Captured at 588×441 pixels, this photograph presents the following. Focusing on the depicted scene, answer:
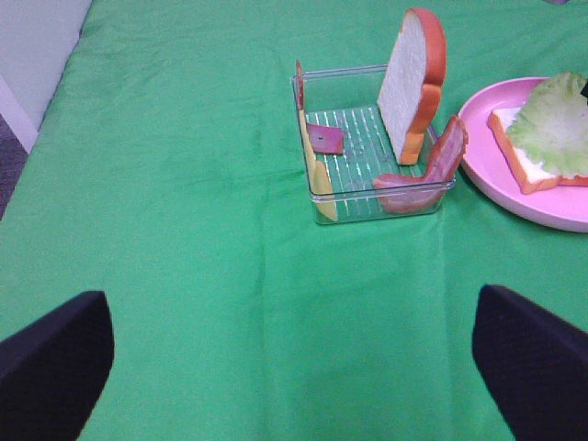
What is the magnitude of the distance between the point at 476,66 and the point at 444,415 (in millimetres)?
446

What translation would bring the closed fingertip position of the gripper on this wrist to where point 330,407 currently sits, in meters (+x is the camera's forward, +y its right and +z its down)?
(0.219, 0.028, 0.122)

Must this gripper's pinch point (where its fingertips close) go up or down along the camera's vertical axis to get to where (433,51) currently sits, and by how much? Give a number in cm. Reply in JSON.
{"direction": "up", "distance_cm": 16.2}

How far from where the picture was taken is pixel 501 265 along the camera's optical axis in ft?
1.34

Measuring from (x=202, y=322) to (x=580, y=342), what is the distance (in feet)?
1.10

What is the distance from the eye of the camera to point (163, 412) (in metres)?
0.34

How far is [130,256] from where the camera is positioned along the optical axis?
433 mm

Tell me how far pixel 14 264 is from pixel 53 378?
0.40 metres

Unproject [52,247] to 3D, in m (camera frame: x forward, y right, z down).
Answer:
(0.444, -0.232, 0.046)

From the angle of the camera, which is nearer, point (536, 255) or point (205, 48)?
point (536, 255)

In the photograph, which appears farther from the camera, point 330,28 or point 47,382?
point 330,28

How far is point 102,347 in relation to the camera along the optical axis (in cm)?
11.4

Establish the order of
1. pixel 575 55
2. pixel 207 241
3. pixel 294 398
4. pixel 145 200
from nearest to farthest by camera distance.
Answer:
pixel 294 398 → pixel 207 241 → pixel 145 200 → pixel 575 55

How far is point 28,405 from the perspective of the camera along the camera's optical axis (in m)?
0.09

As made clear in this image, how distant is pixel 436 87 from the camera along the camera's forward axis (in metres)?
0.41

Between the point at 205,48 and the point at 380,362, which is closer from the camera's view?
the point at 380,362

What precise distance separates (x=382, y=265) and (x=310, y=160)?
0.12 metres

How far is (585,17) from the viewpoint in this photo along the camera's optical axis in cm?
66.4

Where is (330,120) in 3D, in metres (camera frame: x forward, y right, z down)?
(0.542, 0.046, -0.095)

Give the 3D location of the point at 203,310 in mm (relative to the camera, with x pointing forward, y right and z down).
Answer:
(395, -77, 95)

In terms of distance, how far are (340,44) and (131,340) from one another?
475 millimetres

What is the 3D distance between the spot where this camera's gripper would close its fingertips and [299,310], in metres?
0.28

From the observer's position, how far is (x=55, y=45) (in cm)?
62.2

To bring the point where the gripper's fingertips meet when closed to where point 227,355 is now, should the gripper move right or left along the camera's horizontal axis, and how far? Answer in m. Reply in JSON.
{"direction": "left", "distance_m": 0.052}

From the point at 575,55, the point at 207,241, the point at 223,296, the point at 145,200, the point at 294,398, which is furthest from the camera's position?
the point at 575,55

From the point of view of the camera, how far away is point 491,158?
0.49 metres

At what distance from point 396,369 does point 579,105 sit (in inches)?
14.10
